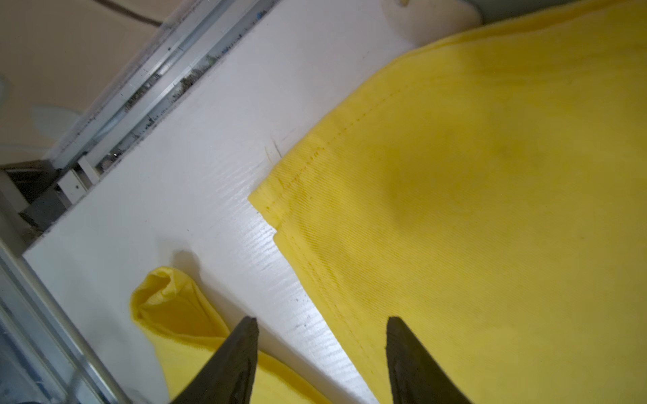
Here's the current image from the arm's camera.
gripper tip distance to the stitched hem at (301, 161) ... 8.0 centimetres
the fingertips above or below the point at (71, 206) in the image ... below
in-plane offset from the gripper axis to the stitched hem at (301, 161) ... 1.2 centimetres to the left / 4.9 centimetres up
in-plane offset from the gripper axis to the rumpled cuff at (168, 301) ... 10.1 centimetres to the left / 3.3 centimetres down
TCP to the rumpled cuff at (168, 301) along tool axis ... 4.2 centimetres
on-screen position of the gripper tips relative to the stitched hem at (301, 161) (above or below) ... below
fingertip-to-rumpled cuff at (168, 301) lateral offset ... 10.1 centimetres to the left
